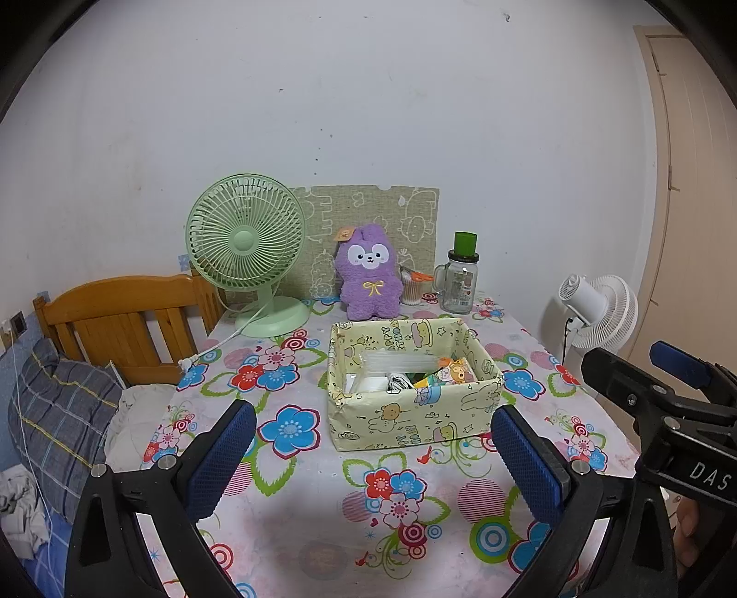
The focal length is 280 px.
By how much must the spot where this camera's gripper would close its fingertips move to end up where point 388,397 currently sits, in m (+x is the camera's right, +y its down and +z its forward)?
(0.017, 0.038, 0.138)

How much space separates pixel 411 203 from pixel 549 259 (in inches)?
19.50

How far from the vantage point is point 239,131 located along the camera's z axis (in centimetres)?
49.5

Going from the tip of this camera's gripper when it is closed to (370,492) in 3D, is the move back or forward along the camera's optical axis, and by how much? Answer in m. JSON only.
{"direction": "forward", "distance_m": 0.134}

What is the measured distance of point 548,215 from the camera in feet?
2.28

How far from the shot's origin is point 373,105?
516mm

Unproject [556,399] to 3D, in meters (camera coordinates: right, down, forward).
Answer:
(0.296, 0.126, 0.373)

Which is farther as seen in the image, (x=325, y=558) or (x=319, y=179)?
(x=319, y=179)

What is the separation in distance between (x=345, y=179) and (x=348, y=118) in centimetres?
15.3

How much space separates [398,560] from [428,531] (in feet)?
0.15

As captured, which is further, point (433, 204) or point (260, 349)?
point (433, 204)

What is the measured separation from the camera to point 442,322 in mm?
409

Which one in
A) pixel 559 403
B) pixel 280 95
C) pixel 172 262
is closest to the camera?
pixel 559 403

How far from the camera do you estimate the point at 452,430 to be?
0.31 m

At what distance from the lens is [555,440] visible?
30.4cm

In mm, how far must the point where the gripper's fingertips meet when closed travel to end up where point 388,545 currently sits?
197

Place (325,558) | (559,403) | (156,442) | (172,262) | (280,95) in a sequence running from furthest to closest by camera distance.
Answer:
(172,262), (280,95), (559,403), (156,442), (325,558)

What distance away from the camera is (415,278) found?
2.040 ft

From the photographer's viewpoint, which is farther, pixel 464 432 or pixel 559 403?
pixel 559 403

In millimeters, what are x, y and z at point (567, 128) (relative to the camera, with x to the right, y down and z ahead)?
(606, -600, 562)

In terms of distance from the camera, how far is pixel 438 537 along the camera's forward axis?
0.699ft

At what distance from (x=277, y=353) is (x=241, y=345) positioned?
0.09 m

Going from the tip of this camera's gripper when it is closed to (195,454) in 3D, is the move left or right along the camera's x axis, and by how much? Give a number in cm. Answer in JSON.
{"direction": "left", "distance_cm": 5.3}

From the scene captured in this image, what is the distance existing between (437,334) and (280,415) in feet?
0.84

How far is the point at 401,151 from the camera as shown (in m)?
0.58

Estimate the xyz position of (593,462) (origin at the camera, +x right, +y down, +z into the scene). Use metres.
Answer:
(0.298, 0.189, 0.256)

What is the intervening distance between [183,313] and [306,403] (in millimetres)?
522
